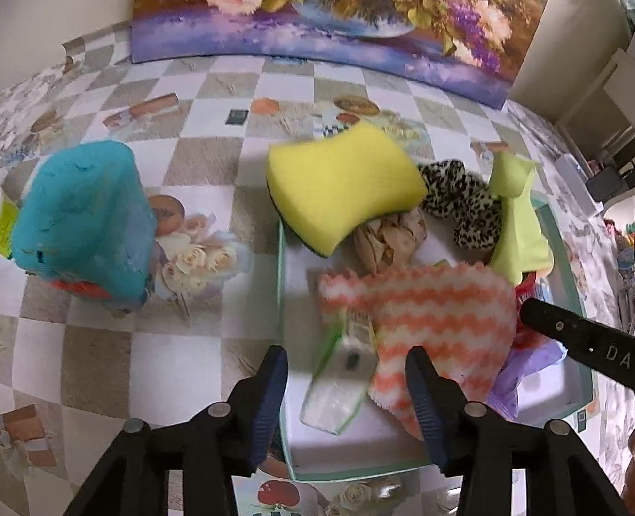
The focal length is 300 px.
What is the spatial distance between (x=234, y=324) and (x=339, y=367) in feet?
0.270

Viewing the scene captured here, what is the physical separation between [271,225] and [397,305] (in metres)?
0.114

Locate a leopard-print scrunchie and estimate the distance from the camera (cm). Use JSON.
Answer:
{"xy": [462, 201], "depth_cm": 22.4}

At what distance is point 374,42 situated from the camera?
1.073 feet

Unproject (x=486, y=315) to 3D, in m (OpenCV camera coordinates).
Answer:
(0.089, 0.030, 0.137)

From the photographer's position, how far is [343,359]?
0.146 m

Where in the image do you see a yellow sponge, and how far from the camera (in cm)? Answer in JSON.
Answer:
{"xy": [341, 185], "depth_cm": 17.7}

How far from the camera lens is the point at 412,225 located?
0.704 feet

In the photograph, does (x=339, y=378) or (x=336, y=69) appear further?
(x=336, y=69)

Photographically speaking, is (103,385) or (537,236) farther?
(537,236)

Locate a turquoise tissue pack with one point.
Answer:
(79,216)

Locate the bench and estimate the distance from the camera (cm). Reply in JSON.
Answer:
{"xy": [191, 362], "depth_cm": 17.4}

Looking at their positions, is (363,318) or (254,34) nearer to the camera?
(363,318)

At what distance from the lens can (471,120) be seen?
13.74 inches

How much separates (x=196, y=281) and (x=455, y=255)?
0.210m

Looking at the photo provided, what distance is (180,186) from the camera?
0.229 metres

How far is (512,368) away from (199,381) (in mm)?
218

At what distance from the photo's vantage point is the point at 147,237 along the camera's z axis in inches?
7.34

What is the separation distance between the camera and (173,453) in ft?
0.202

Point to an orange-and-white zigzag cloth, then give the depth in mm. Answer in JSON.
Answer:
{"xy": [438, 313], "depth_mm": 149}

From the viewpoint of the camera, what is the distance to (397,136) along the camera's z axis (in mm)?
298

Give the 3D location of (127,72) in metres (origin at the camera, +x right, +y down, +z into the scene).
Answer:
(-0.275, -0.265, 0.296)
